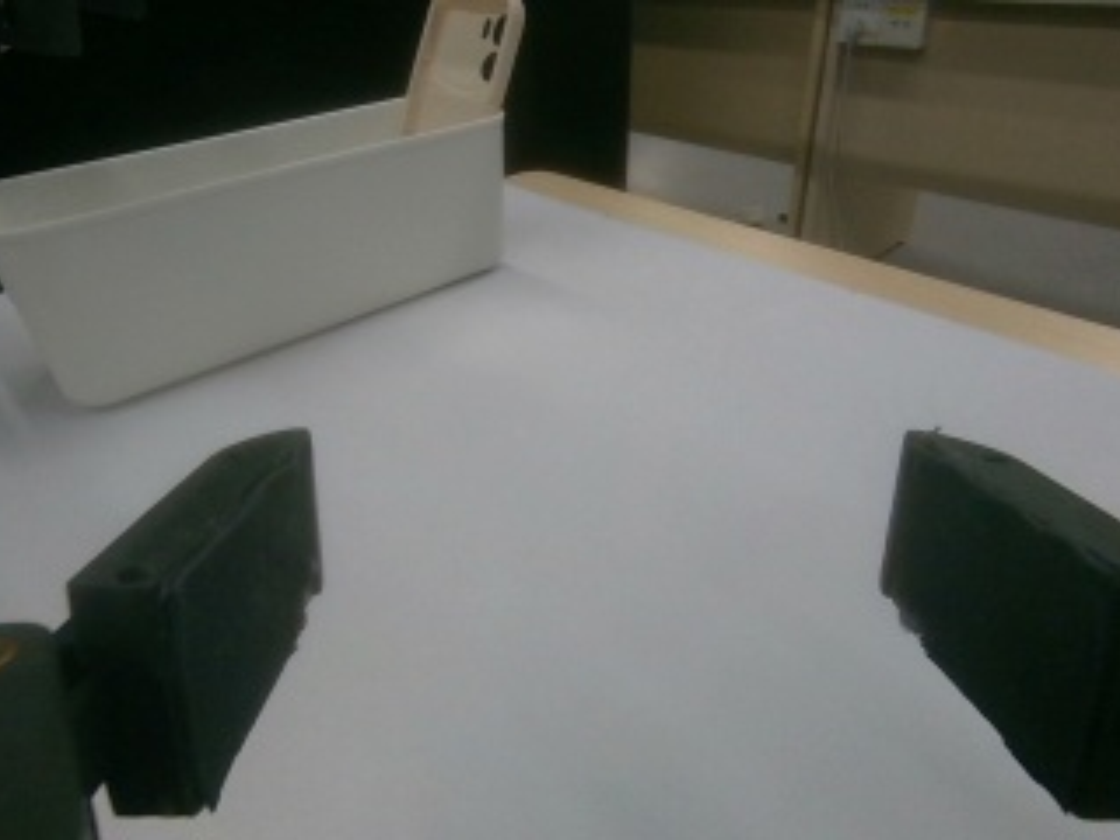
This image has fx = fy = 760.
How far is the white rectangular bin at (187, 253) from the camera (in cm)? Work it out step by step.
True span ≈ 25.4 cm
Opposite edges: (11, 300), (498, 200)
Span in pixels = √((498 - 11)² + (300 - 200)²) = 497 px
Depth = focal length × true span / span in pixels = 760 × 25.4 / 497 = 38.8 cm
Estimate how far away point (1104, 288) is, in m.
1.865
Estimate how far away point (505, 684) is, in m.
0.229
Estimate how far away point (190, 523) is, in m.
0.073
